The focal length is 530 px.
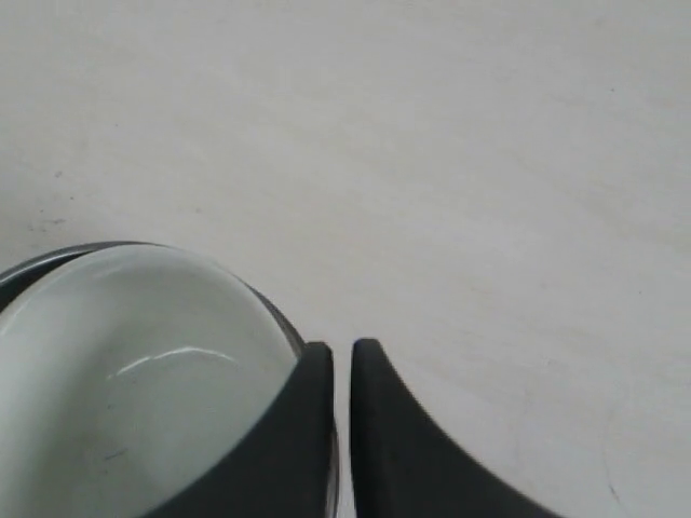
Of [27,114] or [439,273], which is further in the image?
[27,114]

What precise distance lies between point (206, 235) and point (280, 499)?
0.692 ft

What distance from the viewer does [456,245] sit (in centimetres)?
24.7

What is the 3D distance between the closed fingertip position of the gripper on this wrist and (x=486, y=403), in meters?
0.12

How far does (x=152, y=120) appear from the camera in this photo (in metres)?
0.29

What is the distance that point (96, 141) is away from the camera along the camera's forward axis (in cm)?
28.9

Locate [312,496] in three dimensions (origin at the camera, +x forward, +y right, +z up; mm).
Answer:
(62, -4, -30)

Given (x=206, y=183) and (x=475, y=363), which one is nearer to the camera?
(x=475, y=363)

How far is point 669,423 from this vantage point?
21.1cm

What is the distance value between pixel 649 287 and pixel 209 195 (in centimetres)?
20.8

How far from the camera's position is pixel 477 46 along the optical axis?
29.0 centimetres

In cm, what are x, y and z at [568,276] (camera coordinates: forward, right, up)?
(23.7, 9.9, -1.7)

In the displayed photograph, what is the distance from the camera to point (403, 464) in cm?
7.1

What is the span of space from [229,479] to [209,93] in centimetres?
26.0

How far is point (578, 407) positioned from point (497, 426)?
3.3cm

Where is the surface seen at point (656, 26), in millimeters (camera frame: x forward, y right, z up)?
(284, 165, 112)

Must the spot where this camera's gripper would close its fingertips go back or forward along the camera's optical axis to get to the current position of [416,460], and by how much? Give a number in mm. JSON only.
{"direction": "back", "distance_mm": 48}

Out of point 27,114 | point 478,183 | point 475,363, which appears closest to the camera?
point 475,363

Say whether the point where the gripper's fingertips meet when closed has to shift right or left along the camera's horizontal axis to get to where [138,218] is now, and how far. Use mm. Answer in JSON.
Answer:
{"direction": "left", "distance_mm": 102}

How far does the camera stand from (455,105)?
0.908 ft

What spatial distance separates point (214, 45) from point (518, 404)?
0.809 ft

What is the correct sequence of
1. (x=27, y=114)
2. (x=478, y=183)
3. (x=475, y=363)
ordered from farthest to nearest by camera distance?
(x=27, y=114) > (x=478, y=183) > (x=475, y=363)

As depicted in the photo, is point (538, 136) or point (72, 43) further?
point (72, 43)

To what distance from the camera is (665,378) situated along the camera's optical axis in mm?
218

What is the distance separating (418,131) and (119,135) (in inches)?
6.30

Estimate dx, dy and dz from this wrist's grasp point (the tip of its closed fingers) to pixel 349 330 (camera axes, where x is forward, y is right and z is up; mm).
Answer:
(116, 3, -10)

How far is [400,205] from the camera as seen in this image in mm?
258
